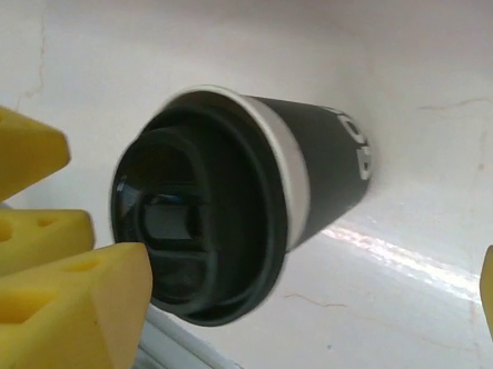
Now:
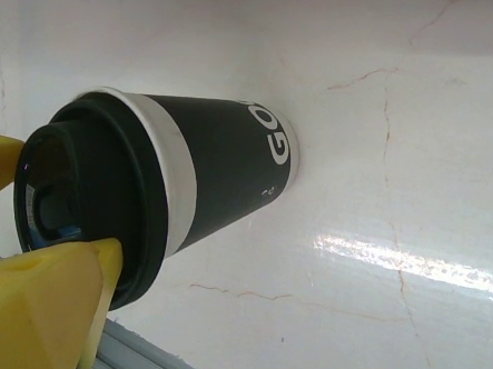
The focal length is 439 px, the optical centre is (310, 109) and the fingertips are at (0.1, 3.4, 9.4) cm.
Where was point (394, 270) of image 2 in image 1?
[465, 300]
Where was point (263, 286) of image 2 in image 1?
[315, 291]
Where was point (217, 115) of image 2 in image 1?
[313, 124]
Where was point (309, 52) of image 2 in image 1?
[405, 68]
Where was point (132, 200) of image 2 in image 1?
[254, 216]
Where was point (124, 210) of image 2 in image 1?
[246, 226]
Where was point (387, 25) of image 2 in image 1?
out of view
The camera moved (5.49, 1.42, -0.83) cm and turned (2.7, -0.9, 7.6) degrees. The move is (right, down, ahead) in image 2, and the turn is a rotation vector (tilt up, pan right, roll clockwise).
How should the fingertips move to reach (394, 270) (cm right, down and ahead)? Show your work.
Same point in image 1: (465, 300)
Lens distortion: small
Corrected for the turn = (465, 300) rotated by (-2.7, 0.9, -7.6) degrees = (502, 303)
Shift in x = 502 - 394 = 108 px
Pixels from centre = 502 - 310 = 192 px
Depth = (focal length * move right - pixels from centre * move ahead) / shift = (439 * 5.49 - 192 * (-0.83)) / 108 = (2410.11 - (-159.36)) / 108 = 2569.47 / 108 = 23.8 cm
Right of the camera = (x - centre x) * depth / focal length = (394 - 310) * 23.8 / 439 = 4.6 cm
Down from the camera = (y - centre y) * depth / focal length = (270 - 109) * 23.8 / 439 = 8.7 cm
Offset = (right, down, depth) - fingertips = (4.6, 8.7, 23.8) - (0.1, 3.4, 9.4) = (4.5, 5.3, 14.4) cm
Would closing now pinch that exact spot? no
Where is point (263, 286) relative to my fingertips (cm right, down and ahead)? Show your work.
Same point in image 1: (315, 291)
Lens distortion: small
Corrected for the turn = (315, 291) rotated by (-2.7, 0.9, -7.6) degrees = (348, 313)
Shift in x = 348 - 263 = 85 px
Pixels from centre = 348 - 310 = 38 px
Depth = (focal length * move right - pixels from centre * move ahead) / shift = (439 * 5.49 - 38 * (-0.83)) / 85 = (2410.11 - (-31.54)) / 85 = 2441.65 / 85 = 28.7 cm
Right of the camera = (x - centre x) * depth / focal length = (263 - 310) * 28.7 / 439 = -3.1 cm
Down from the camera = (y - centre y) * depth / focal length = (286 - 109) * 28.7 / 439 = 11.6 cm
Offset = (right, down, depth) - fingertips = (-3.1, 11.6, 28.7) - (0.1, 3.4, 9.4) = (-3.2, 8.2, 19.3) cm
Would closing now pinch that exact spot? no
